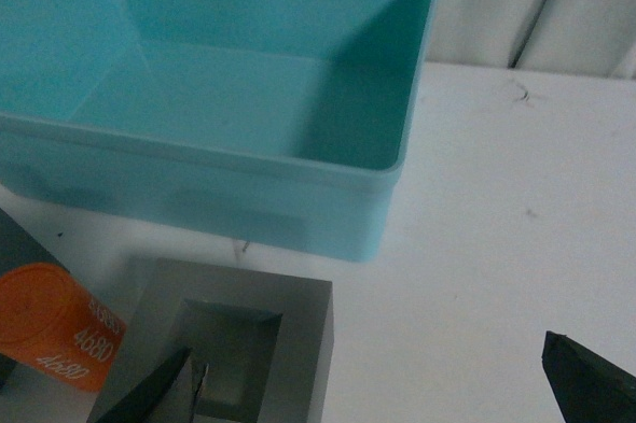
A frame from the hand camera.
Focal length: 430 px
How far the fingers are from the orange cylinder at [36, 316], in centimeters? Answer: About 17.0 cm.
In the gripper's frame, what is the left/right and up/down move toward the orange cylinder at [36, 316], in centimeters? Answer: You'd move 14.0 cm to the left and 5.5 cm down.
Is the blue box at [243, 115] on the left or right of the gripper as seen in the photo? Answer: Left, judging by the image.
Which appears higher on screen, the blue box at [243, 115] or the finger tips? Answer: In the picture, the blue box at [243, 115] appears higher than the finger tips.
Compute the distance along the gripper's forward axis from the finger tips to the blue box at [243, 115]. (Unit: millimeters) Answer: Looks like 322 mm.
